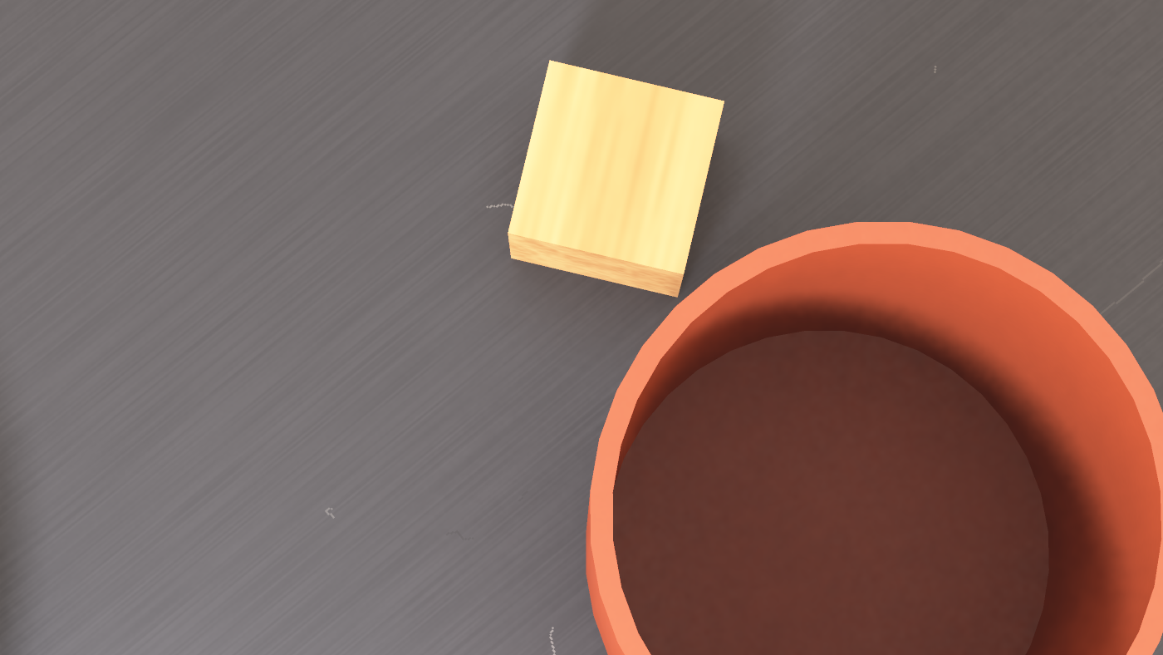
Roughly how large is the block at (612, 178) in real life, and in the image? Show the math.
True size: about 2.8 cm
Edges: (526, 158), (701, 199)
Size in pixels = sqrt((701 - 526)^2 + (199 - 158)^2) = 180 px
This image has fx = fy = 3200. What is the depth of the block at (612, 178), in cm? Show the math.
Distance from the camera = focal length * true size / size in pixels = 3200 * 2.8 / 180 = 49.8 cm
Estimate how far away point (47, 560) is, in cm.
52.8
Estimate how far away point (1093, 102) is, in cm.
53.8
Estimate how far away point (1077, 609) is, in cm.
48.6
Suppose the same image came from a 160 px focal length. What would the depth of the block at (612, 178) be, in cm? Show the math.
Distance from the camera = focal length * true size / size in pixels = 160 * 2.8 / 180 = 2.5 cm
